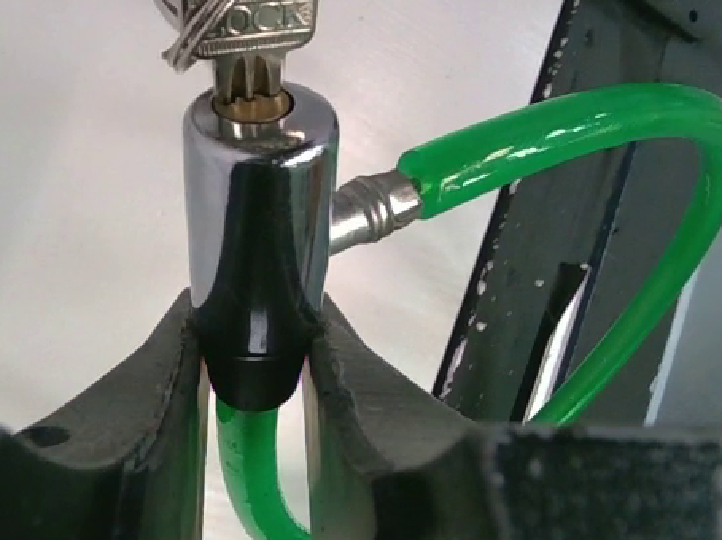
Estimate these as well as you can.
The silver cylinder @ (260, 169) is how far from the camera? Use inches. Approximately 3.4 in
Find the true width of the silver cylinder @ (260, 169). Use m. Approximately 0.020 m
